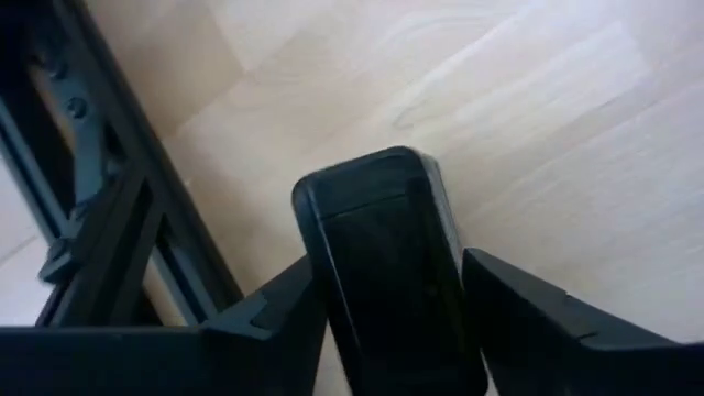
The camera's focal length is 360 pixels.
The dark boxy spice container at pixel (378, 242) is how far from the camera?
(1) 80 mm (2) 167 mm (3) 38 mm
1
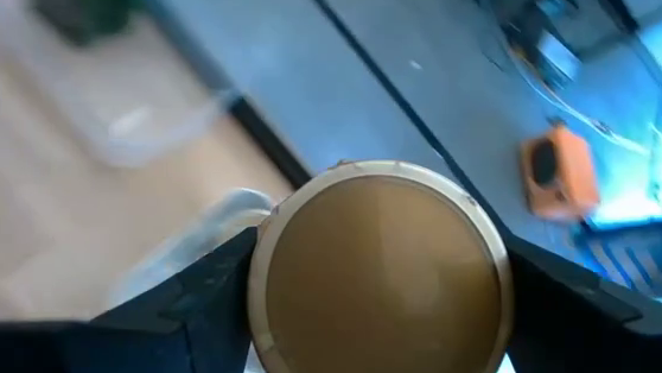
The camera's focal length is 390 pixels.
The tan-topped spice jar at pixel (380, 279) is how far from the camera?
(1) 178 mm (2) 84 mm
2
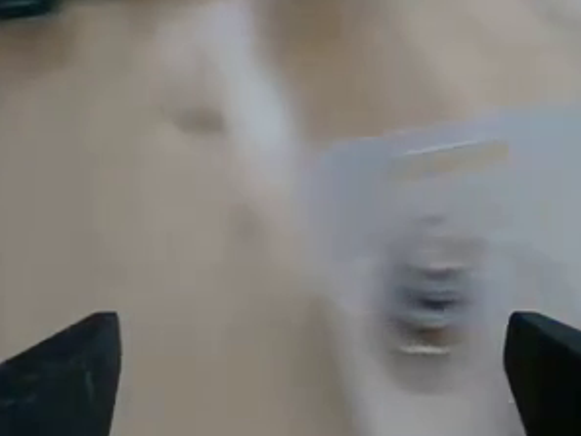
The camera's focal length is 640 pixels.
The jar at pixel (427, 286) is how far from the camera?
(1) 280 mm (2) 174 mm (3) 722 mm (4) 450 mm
1
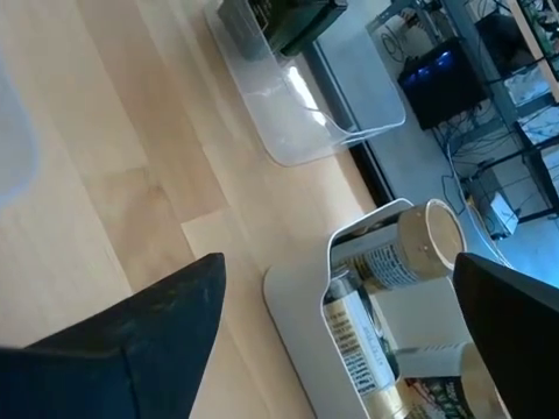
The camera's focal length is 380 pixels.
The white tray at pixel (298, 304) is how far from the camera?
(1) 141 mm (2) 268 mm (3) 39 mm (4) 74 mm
2
